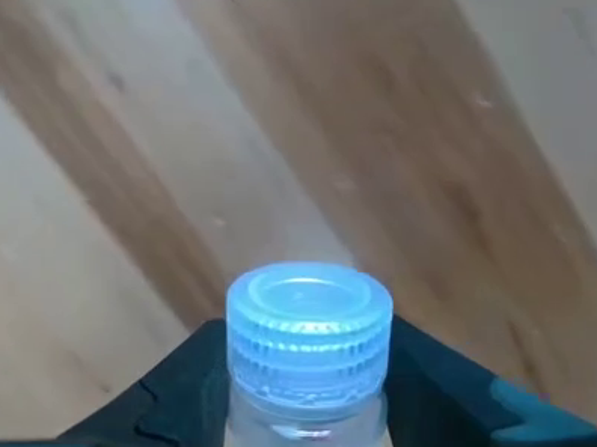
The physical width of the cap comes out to 28 millimetres.
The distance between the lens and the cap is 80 millimetres.
